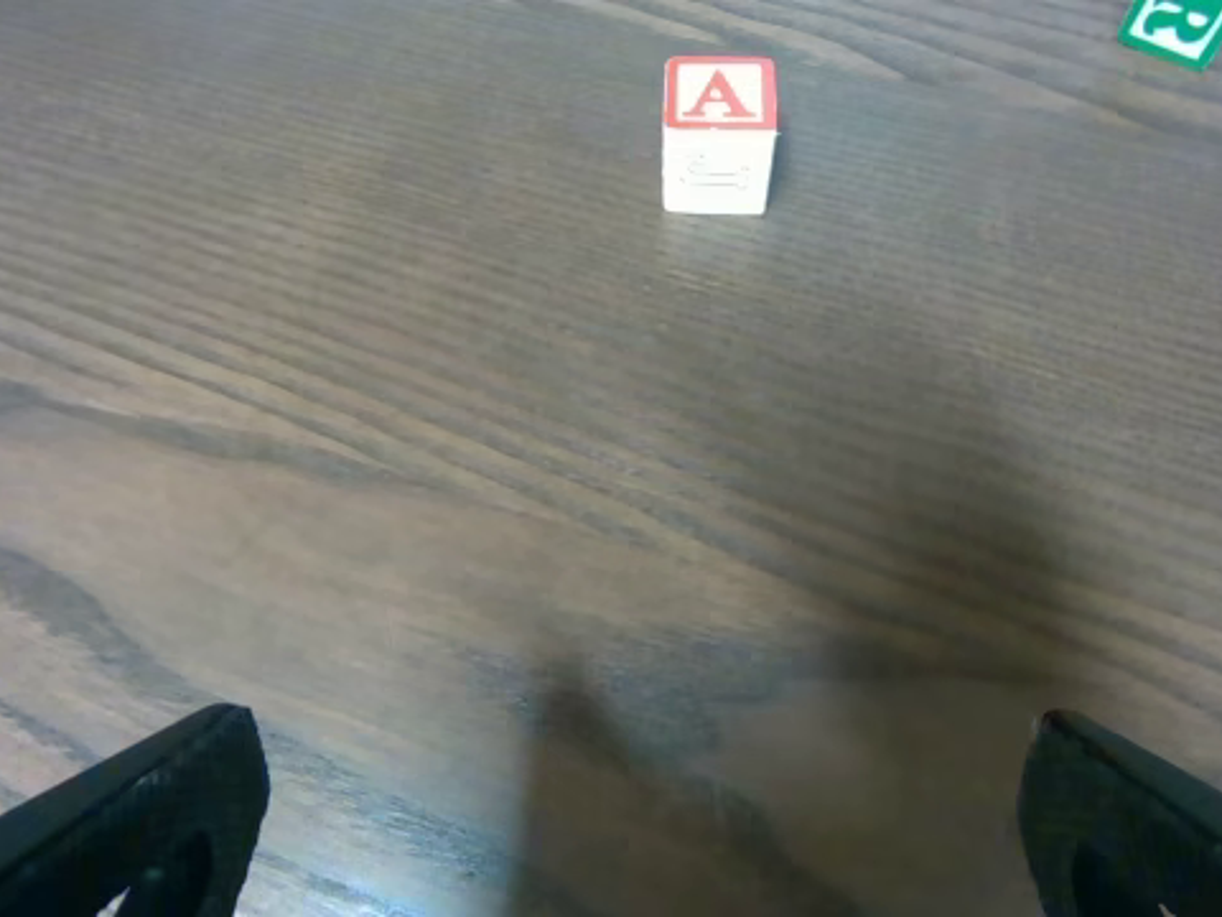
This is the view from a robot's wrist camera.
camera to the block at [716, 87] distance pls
Around 9 in

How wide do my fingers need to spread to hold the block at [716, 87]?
Around 1 in

